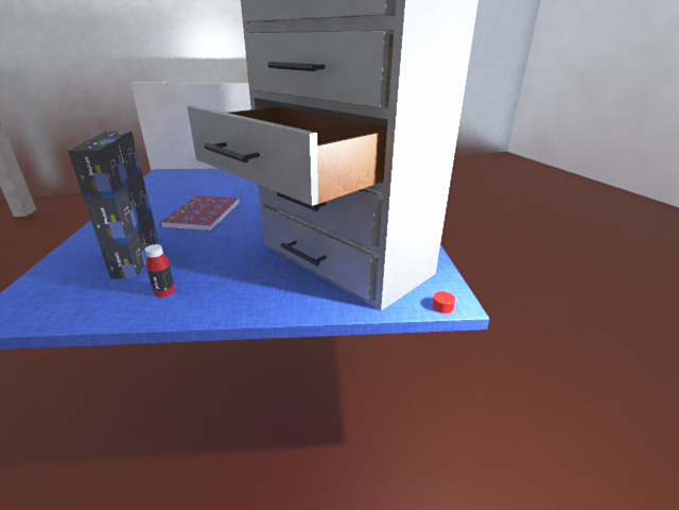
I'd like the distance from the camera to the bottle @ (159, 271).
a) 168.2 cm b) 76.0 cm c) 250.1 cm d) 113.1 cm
b)
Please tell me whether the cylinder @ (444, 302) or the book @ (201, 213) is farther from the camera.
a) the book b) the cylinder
a)
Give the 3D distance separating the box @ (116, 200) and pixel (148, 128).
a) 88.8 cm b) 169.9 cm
a)
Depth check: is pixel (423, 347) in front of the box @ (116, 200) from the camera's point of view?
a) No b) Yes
a)
